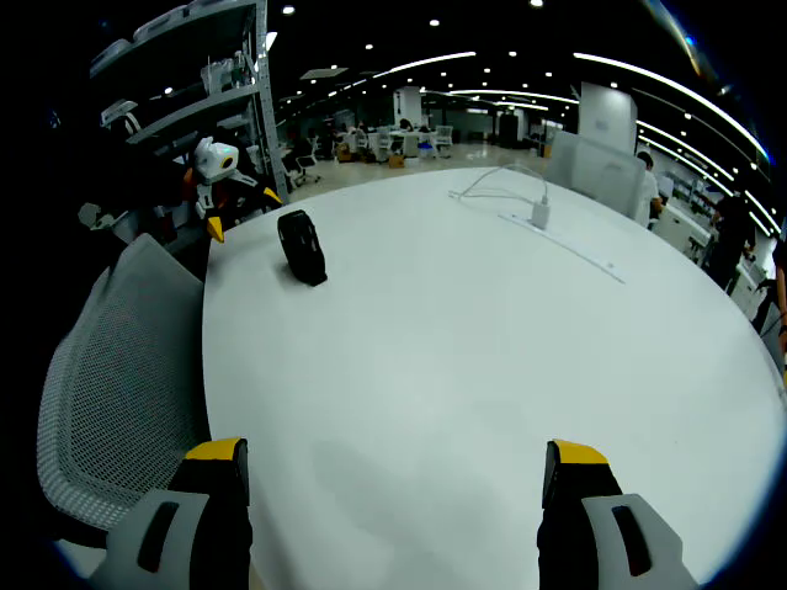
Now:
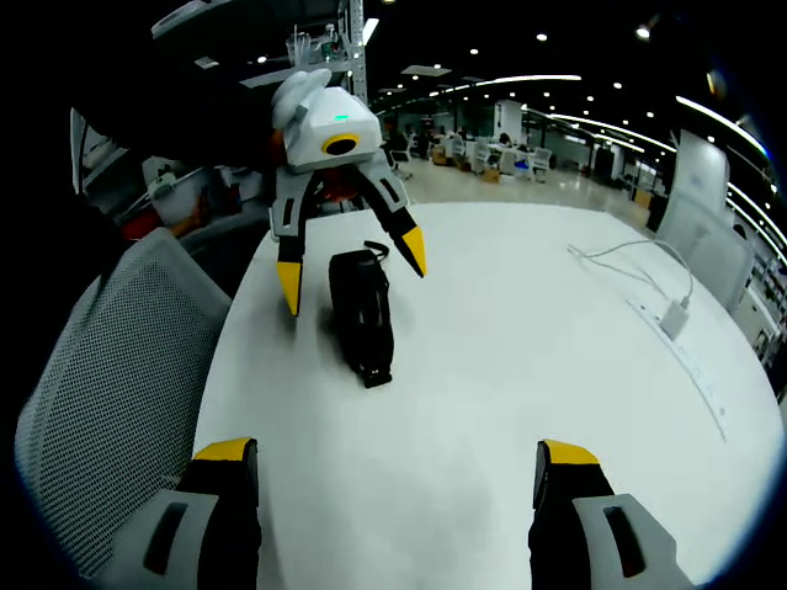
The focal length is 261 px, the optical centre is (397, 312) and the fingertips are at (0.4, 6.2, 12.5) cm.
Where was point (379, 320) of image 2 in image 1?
[313, 245]
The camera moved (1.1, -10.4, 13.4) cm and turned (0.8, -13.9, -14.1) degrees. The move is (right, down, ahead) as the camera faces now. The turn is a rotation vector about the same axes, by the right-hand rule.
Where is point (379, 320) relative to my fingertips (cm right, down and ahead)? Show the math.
In image 1: (313, 245)
Lens distortion: too large to triangulate
Depth by eye ≈ 20.6 cm
Right of the camera = (x - centre x) * depth / focal length = (379 - 397) * 20.6 / 261 = -1.4 cm
Down from the camera = (y - centre y) * depth / focal length = (320 - 312) * 20.6 / 261 = 0.6 cm
Offset = (right, down, depth) - fingertips = (-1.4, 0.6, 20.6) - (0.4, 6.2, 12.5) = (-1.8, -5.6, 8.1) cm
Would closing now pinch that exact spot? no
